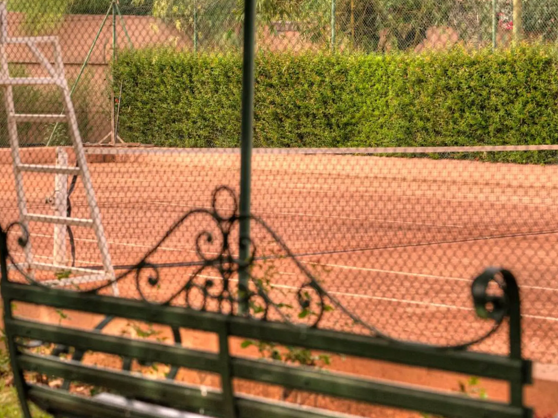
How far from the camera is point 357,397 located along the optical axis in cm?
252

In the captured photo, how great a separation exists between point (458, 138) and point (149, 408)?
18.3 m

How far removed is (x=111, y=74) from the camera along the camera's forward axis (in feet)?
47.3

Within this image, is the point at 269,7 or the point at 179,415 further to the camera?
the point at 269,7

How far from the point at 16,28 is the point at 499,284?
72.4ft

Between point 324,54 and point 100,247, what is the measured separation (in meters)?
15.2

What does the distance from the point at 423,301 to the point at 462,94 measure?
13482 millimetres

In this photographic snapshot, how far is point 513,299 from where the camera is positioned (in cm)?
238

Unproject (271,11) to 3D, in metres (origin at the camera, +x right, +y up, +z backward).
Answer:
(-0.13, 3.21, -19.66)

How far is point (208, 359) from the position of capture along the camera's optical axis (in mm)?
2765

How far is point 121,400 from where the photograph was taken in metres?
3.22

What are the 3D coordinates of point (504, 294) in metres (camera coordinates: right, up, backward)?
(0.45, -0.17, -2.44)

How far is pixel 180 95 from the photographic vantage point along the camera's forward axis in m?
22.0

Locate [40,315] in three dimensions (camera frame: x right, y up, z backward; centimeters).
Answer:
(-110, -49, -552)

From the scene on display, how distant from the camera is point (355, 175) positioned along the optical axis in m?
19.4

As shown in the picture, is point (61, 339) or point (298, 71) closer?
point (61, 339)

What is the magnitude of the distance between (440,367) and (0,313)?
349 centimetres

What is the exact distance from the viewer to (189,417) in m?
3.04

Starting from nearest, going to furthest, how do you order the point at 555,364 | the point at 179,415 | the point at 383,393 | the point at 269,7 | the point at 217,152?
the point at 383,393 → the point at 179,415 → the point at 555,364 → the point at 217,152 → the point at 269,7

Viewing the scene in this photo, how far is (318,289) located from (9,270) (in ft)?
15.0

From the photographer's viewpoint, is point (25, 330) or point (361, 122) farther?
point (361, 122)

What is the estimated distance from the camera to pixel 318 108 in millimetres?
21606

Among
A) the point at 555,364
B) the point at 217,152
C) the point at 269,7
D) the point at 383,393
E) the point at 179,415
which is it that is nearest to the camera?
the point at 383,393
